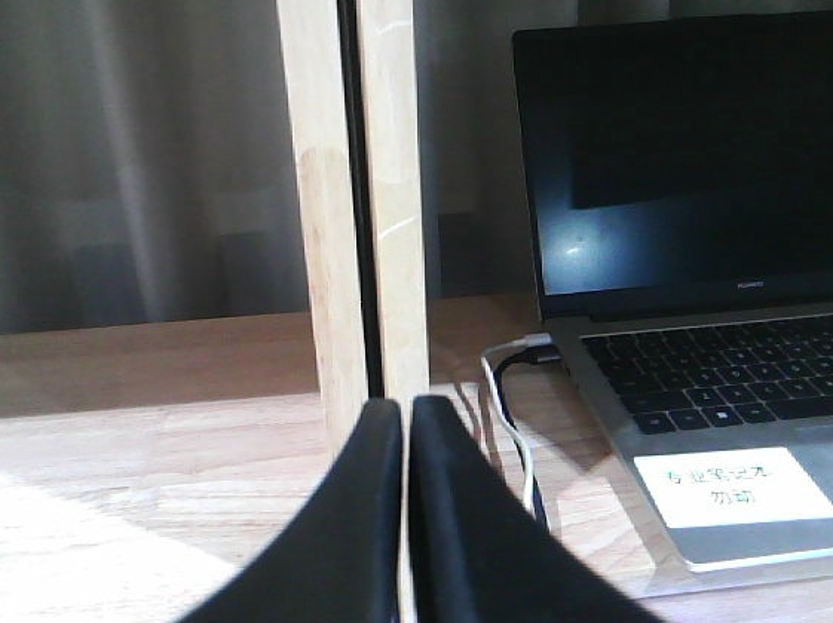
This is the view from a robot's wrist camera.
the paper located at <720, 488> left-right relation to gripper: right
axial distance tip to the keyboard: 10.9 inches
axial distance tip to the paper located at <720, 488>: 7.0 inches
the keyboard horizontal side vs hand: right
